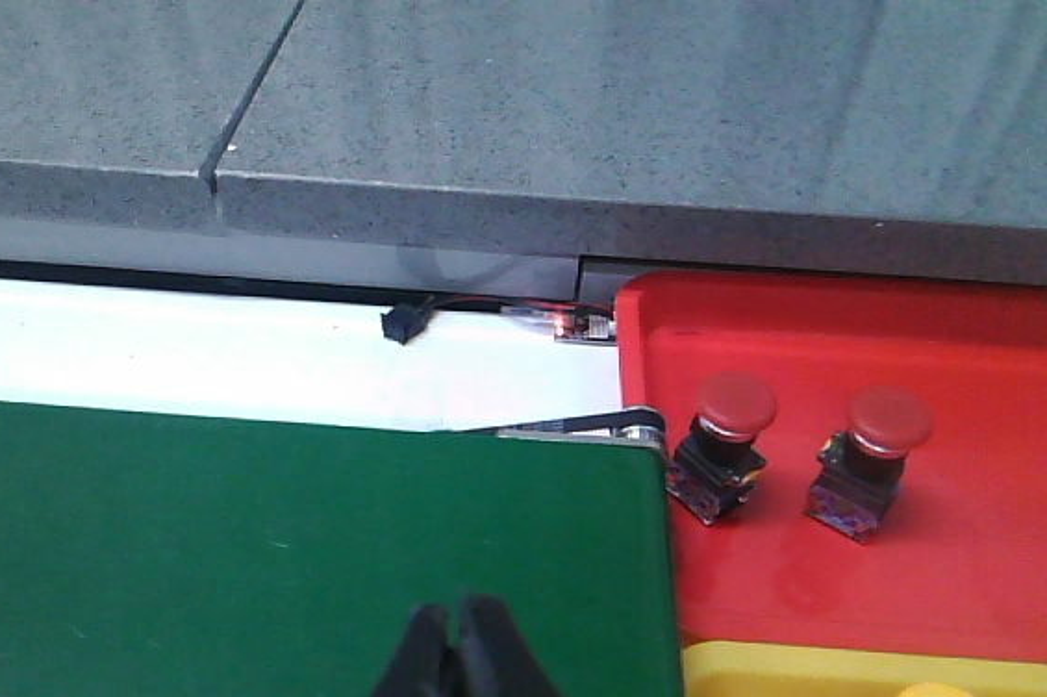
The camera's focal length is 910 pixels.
1. On which side should I place a label so it stays clear of the red button at pixel (888, 418), right or left?
Options: left | right
left
2. If this photo were rotated a quarter turn anticlockwise, which part would the red button at pixel (888, 418) end up in, bottom or top?
Options: top | bottom
top
